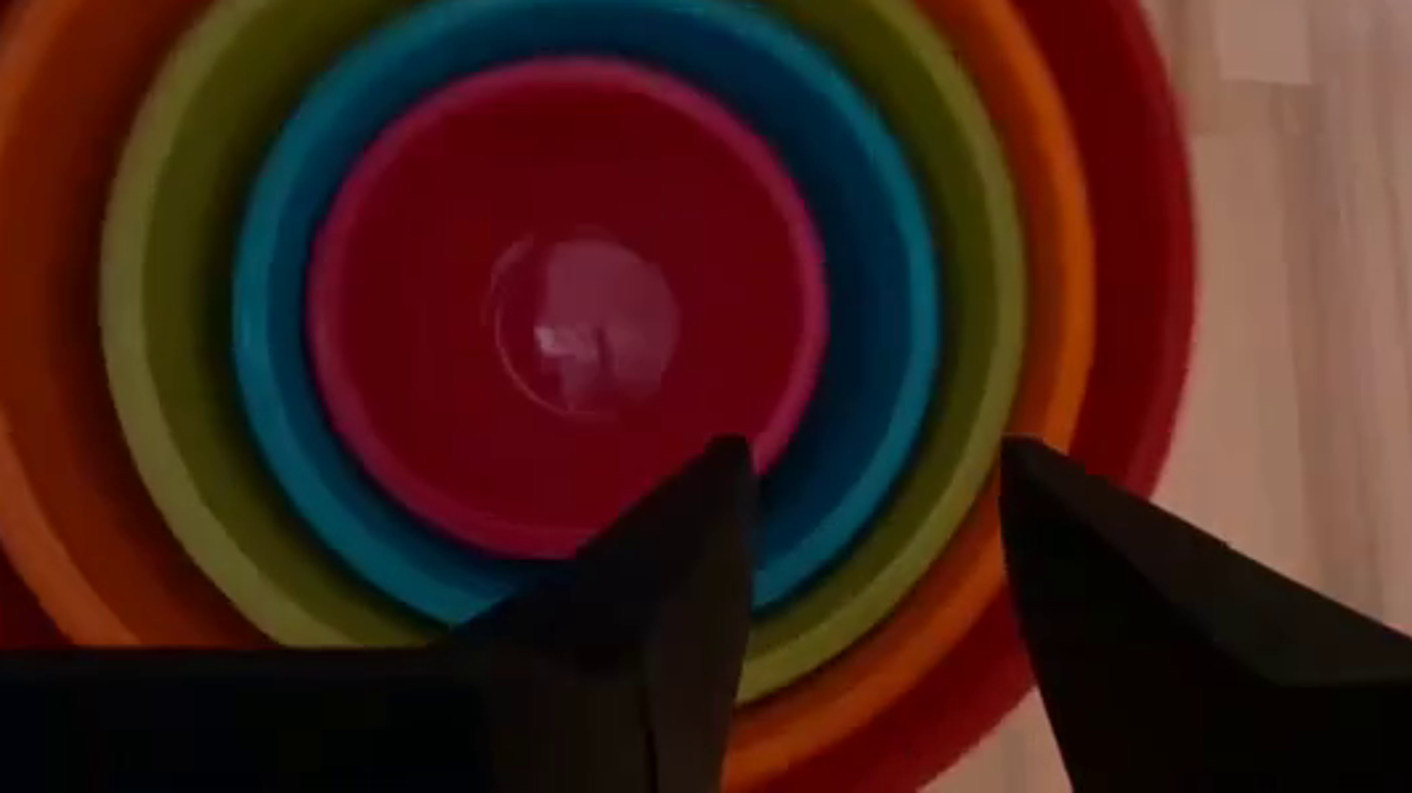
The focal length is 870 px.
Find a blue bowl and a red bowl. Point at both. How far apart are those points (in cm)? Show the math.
Blue bowl: at (638, 14), depth ≈ 19.9 cm
Red bowl: at (571, 314), depth ≈ 21.2 cm
Offset across the image ≈ 7.2 cm
Depth offset = 21.2 − 19.9 = 1.3 cm
Total distance = √(offset across the image² + depth offset²) = √(7.2² + 1.3²) = 7.3 cm
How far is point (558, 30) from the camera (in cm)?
19.9
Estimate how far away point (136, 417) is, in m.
0.15
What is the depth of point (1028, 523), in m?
0.09
